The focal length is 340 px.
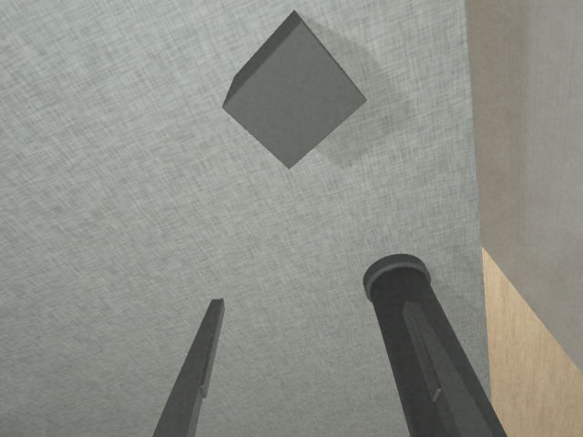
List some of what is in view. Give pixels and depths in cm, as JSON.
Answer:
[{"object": "box", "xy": [291, 93], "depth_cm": 24.1}]

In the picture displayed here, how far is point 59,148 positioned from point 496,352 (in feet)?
7.756

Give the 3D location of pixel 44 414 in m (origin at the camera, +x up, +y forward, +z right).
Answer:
(-0.375, 0.656, -0.472)

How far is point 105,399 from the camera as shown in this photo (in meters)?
0.634

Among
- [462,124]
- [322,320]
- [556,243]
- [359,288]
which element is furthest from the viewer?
[556,243]

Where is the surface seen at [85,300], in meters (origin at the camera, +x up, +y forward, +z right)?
(-0.117, 0.486, -0.292)

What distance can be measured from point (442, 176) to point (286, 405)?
535 mm

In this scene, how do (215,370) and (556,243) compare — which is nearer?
(215,370)

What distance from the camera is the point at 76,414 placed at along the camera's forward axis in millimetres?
661

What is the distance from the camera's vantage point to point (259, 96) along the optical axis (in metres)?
0.241

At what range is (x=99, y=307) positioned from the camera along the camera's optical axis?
494 mm

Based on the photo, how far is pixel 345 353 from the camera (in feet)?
1.922

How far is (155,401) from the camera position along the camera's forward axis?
0.647 m

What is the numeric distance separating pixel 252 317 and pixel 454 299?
0.305 m

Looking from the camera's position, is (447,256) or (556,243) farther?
(556,243)

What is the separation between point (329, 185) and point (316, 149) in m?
0.047

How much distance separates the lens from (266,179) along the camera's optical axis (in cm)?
38.8

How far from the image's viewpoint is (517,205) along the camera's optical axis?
1.074 metres
